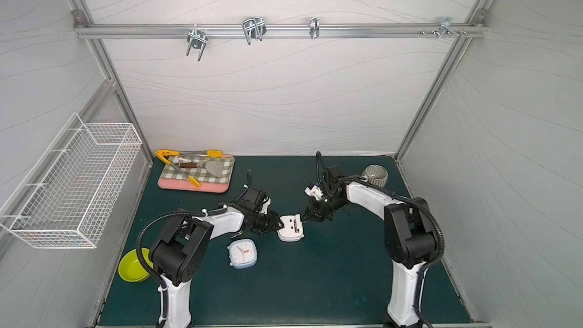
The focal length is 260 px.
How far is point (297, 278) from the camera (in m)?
0.893
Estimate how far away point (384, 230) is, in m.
0.587
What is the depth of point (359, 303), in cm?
82.8
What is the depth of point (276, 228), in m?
0.867
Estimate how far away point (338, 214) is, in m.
0.851
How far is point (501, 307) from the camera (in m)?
0.751
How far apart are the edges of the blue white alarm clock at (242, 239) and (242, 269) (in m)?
0.102
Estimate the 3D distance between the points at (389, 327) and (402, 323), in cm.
4.5
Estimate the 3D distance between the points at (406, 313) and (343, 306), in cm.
23.5
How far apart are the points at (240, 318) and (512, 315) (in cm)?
75.9
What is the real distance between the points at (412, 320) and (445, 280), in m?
0.340
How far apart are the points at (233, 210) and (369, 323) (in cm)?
54.5
